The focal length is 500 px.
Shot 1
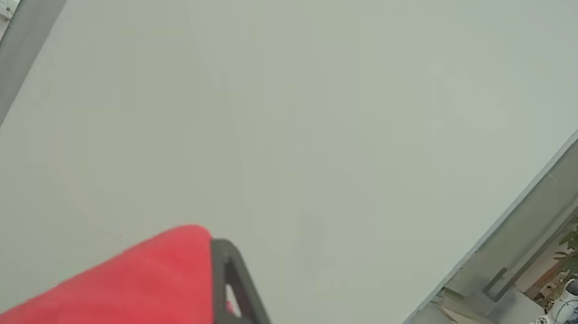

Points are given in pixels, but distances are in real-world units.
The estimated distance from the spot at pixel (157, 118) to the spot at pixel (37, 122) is 13.7 centimeters.
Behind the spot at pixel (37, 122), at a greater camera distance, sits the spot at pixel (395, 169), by 35.0 centimeters.
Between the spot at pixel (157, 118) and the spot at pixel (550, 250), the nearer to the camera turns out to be the spot at pixel (157, 118).
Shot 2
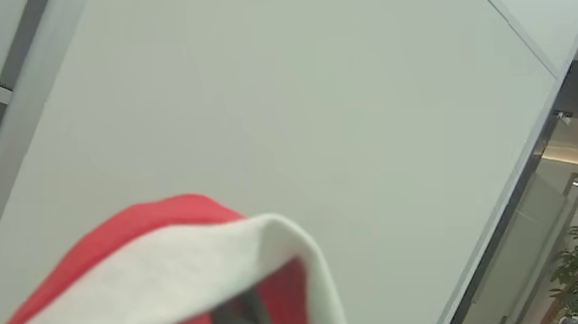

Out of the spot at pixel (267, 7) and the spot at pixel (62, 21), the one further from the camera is the spot at pixel (267, 7).
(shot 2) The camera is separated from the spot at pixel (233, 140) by 68.7 centimeters.
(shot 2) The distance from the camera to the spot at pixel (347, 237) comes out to 88.0 centimeters.
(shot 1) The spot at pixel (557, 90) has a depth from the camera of 98.2 centimeters.
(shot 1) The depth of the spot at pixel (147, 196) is 61.8 centimeters.
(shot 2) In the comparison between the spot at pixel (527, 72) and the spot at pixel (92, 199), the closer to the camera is the spot at pixel (92, 199).
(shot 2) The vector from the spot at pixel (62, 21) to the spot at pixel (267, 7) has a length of 27.1 centimeters.
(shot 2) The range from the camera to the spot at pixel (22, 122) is 50.7 centimeters.
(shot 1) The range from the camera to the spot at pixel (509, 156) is 101.1 centimeters.
